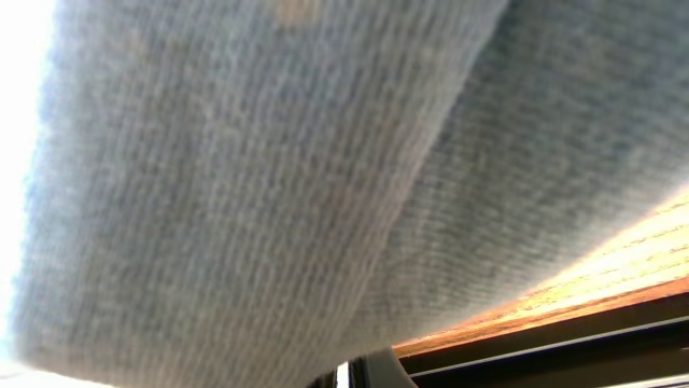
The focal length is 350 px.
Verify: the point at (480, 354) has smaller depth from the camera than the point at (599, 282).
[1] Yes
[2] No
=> [2] No
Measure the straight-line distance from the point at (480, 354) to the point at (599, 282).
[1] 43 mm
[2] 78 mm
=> [1] 43 mm
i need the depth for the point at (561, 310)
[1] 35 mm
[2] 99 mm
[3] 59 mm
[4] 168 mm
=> [2] 99 mm
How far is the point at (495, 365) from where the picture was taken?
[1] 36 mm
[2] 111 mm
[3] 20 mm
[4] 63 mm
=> [2] 111 mm
